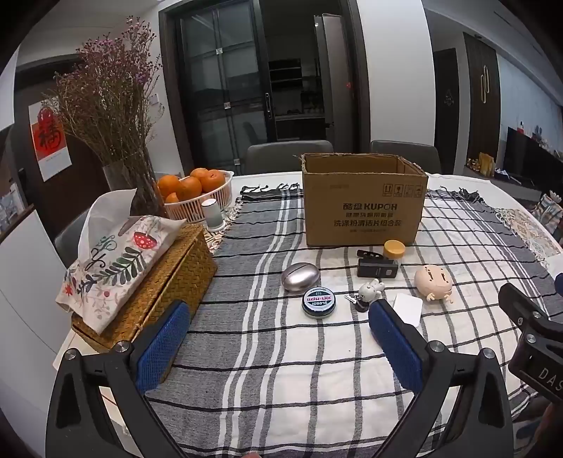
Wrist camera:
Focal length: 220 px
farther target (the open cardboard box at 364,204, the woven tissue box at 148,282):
the open cardboard box
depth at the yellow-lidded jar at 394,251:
13 in
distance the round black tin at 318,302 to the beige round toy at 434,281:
7 in
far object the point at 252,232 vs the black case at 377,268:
the point at 252,232
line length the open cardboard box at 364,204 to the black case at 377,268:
4 in
